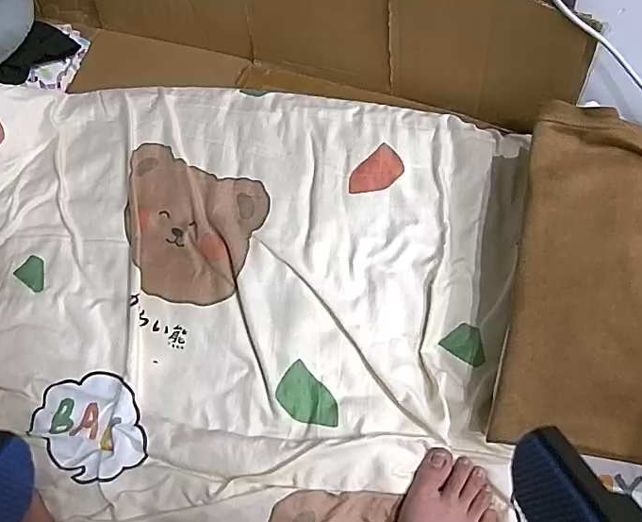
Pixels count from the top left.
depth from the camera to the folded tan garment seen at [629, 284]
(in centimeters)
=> 49.0 centimeters
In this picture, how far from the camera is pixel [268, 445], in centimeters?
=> 55.3 centimeters
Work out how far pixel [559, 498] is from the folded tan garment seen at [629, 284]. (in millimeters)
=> 471 millimeters
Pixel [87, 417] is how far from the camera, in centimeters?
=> 57.1 centimeters
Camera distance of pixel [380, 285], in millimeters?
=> 624 millimeters
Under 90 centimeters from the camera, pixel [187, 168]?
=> yes
